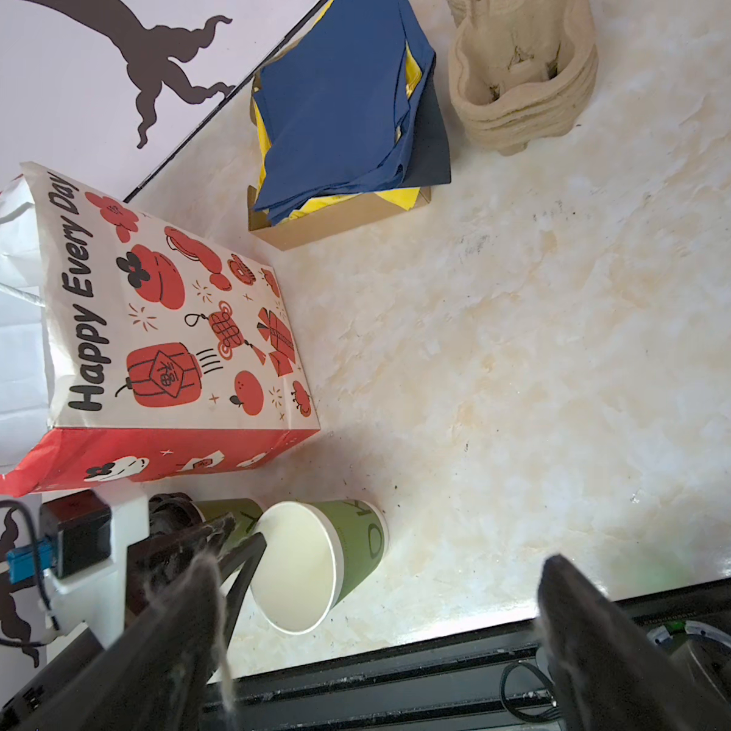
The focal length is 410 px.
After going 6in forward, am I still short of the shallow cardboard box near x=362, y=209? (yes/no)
yes

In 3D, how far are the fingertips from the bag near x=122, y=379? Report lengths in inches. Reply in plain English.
The distance from the fingertips to the bag near x=122, y=379 is 9.4in.

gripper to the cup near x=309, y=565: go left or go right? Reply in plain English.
To center on the cup near x=309, y=565, the arm must translate left.

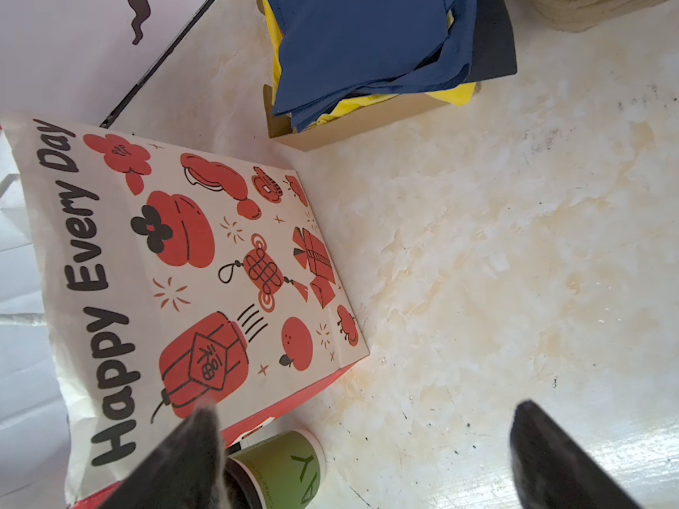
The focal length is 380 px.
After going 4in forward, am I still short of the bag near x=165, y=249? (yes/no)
yes

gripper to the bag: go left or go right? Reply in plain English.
To center on the bag, the arm must translate left.

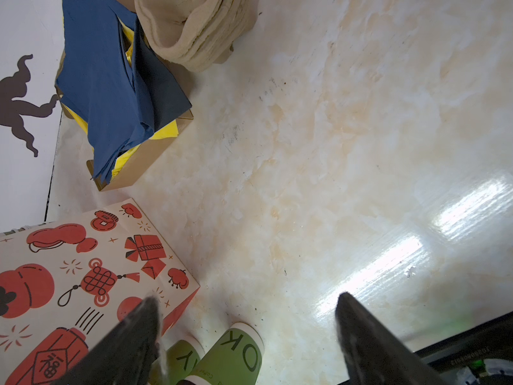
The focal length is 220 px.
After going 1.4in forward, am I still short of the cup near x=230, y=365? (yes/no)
yes

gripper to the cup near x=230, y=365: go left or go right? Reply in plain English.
To center on the cup near x=230, y=365, the arm must translate left.

